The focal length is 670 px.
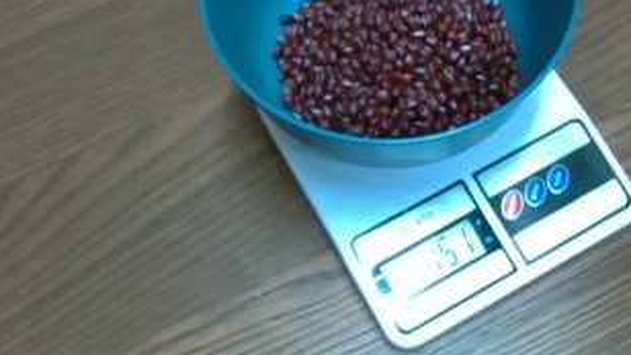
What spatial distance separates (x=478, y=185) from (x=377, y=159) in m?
0.07

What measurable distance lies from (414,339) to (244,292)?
0.312ft

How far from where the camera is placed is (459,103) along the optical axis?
1.061 feet

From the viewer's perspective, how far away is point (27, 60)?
43.7 cm

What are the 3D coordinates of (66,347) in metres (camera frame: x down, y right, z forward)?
(0.089, -0.128, 0.358)

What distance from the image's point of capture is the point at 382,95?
1.074 feet

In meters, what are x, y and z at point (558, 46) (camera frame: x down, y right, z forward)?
(-0.056, 0.103, 0.279)

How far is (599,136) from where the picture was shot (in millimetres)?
346

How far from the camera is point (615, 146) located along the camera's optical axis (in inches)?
14.30

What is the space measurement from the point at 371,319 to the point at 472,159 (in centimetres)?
9.9

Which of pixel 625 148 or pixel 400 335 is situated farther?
pixel 625 148

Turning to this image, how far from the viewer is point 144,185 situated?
0.39 metres

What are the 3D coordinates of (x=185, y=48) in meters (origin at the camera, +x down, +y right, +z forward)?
(-0.076, -0.076, 0.426)

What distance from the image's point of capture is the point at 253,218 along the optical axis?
14.71 inches

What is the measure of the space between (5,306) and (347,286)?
0.595ft

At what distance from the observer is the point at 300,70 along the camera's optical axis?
34.9 cm

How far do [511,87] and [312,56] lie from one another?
10.1 cm

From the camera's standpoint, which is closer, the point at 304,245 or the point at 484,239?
the point at 484,239

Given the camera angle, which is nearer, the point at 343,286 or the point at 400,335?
the point at 400,335

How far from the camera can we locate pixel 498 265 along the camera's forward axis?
328mm

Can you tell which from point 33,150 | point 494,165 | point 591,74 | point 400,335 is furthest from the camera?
point 33,150

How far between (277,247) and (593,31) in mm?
229

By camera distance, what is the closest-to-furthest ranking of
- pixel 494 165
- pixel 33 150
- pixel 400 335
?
pixel 400 335 → pixel 494 165 → pixel 33 150
